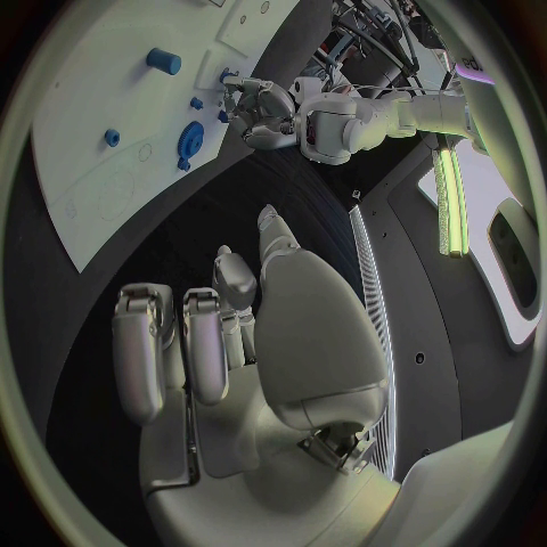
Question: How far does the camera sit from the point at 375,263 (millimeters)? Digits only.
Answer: 1654

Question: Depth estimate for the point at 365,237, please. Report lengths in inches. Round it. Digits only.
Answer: 79

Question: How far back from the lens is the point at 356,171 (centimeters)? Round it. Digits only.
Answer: 224

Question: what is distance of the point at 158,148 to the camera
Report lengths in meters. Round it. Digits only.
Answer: 0.17

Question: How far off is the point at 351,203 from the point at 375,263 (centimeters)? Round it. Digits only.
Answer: 137

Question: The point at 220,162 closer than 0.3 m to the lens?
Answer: no

